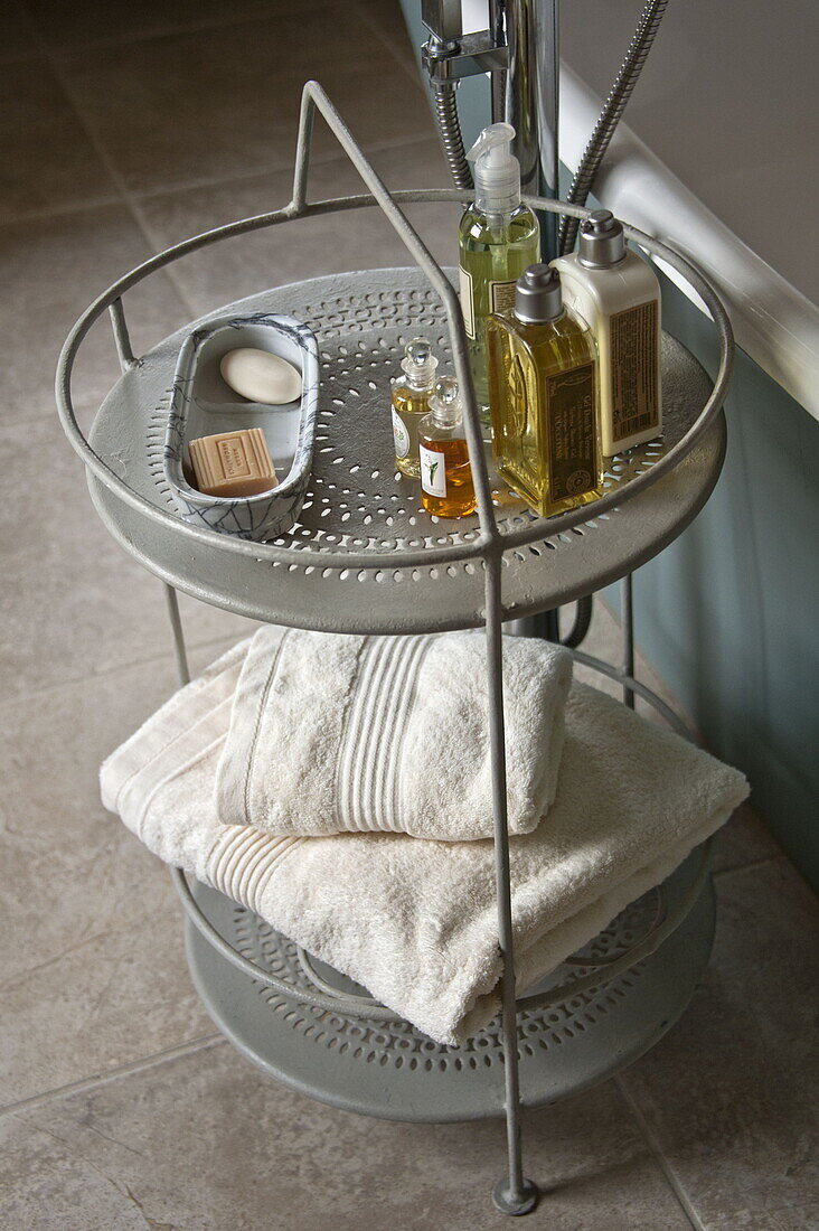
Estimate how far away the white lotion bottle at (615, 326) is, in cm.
180.5
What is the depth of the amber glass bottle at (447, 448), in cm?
184.2
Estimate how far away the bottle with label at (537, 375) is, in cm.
178.8
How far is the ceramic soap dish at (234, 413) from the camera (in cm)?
196.2
